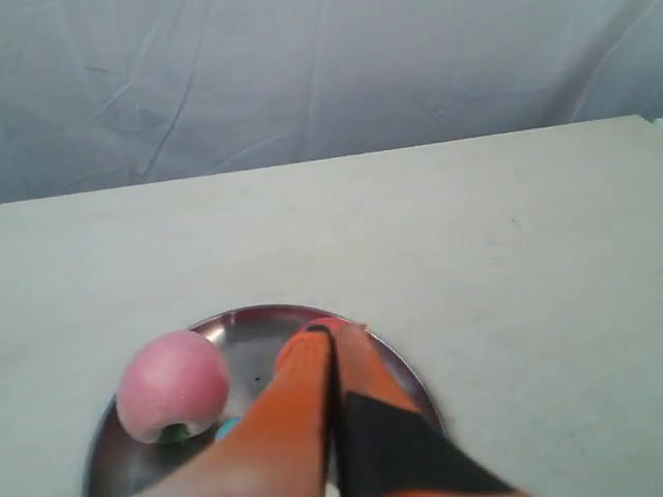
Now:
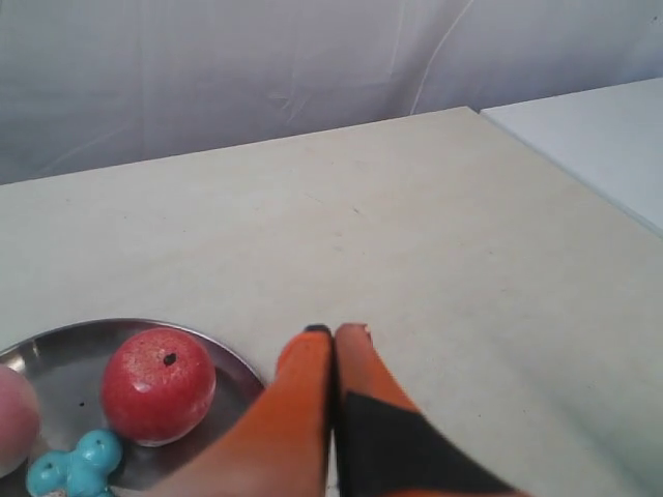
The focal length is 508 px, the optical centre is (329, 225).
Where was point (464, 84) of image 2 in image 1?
[636, 90]
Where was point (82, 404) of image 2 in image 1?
[257, 379]
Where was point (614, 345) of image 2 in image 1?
out of view
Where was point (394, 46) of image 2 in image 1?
[560, 49]
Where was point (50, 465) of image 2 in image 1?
hidden
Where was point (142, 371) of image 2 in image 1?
hidden
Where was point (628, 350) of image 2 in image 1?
out of view
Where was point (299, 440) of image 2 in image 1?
on the gripper
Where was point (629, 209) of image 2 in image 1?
out of view
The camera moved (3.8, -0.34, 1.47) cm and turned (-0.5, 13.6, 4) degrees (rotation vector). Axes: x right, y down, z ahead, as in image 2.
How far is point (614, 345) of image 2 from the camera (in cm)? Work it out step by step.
Same point in image 1: out of view, so can't triangulate
Depth ≈ 57.4 cm
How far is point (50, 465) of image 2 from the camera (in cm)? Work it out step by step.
Same point in image 1: hidden, so can't triangulate
Depth ≈ 33.4 cm
